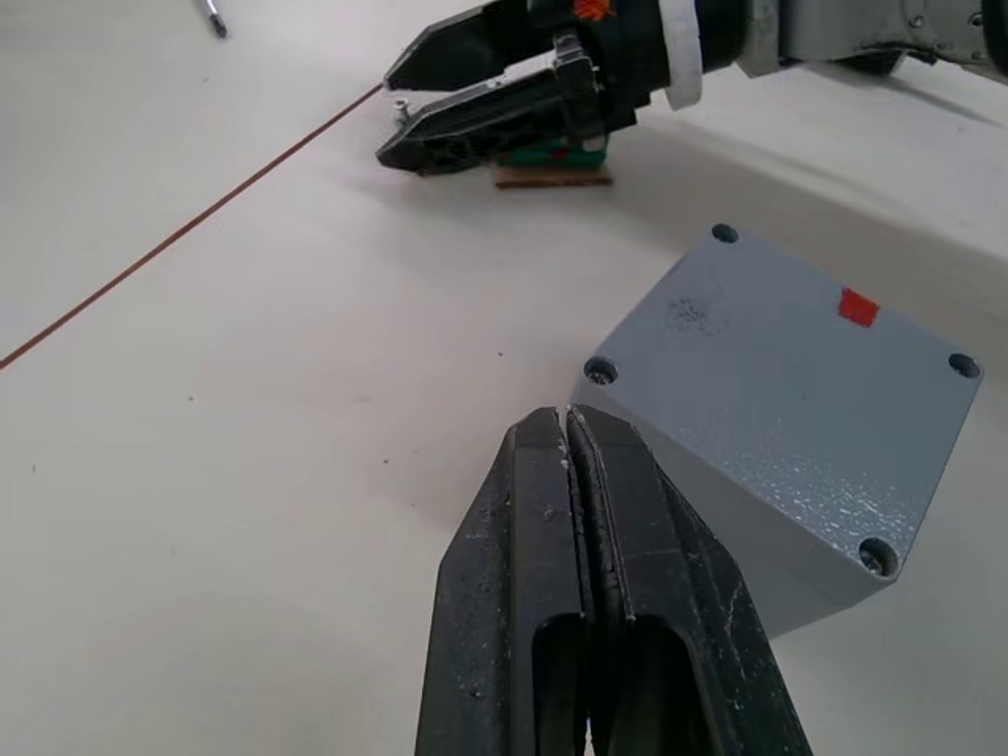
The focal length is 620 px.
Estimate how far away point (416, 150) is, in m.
0.240
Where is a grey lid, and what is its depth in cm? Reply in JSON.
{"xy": [783, 340], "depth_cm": 15.2}
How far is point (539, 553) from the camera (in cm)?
6.3
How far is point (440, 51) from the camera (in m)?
0.234
